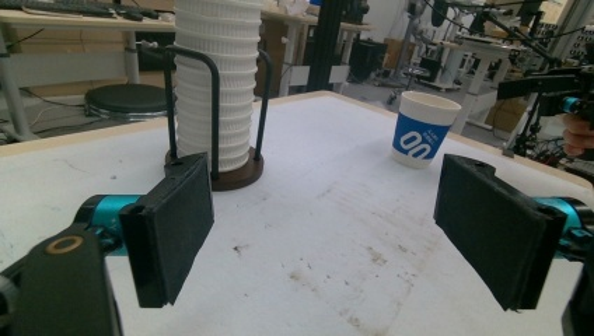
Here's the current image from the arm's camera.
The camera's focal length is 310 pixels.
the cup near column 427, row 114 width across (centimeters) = 6.4
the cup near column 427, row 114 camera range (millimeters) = 383
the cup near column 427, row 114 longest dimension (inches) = 4.3
